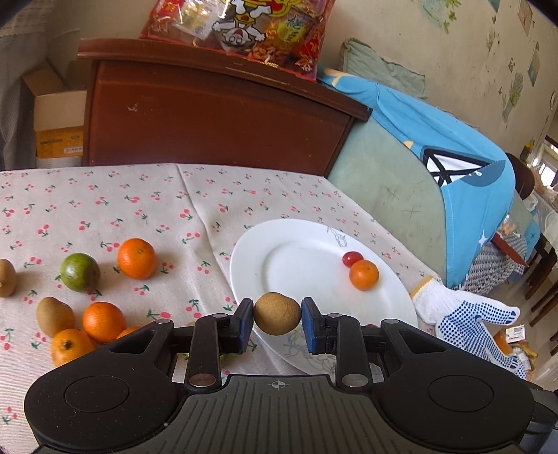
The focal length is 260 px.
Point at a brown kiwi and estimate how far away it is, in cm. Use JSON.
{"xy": [276, 311], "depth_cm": 13.7}
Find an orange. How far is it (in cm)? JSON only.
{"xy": [136, 254], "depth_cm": 17.5}
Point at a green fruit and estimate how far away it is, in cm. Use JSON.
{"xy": [80, 273], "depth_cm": 14.2}
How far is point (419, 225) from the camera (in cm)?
36.4
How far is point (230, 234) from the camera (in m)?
0.27
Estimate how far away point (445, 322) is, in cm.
25.2
